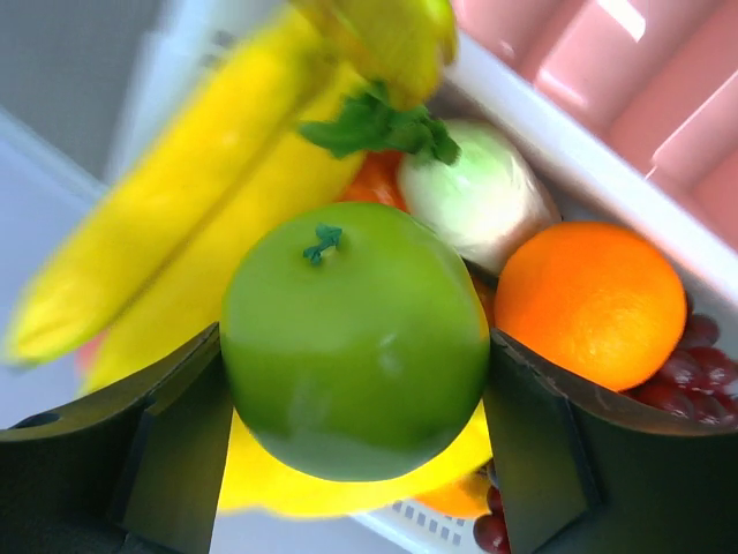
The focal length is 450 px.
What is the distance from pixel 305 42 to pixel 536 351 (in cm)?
15.0

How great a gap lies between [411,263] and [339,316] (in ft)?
0.075

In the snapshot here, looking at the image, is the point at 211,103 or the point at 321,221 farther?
the point at 211,103

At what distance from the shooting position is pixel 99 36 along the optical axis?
0.285 meters

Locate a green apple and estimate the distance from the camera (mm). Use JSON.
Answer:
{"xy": [358, 346], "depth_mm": 106}

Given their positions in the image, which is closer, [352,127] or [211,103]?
[352,127]

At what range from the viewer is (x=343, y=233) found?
4.65 inches

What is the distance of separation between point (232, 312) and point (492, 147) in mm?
122

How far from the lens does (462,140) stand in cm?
17.9

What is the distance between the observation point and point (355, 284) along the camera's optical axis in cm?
10.9

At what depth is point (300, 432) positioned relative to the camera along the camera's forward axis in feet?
0.371

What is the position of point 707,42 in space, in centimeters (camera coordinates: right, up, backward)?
(16.1, 11.3, -21.4)

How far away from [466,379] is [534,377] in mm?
21

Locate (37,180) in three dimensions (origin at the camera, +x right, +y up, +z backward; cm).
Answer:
(-26.9, 8.0, -36.2)

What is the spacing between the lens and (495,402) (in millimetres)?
128

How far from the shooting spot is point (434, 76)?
0.127 meters

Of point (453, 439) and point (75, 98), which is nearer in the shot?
point (453, 439)

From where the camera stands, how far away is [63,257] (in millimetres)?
172
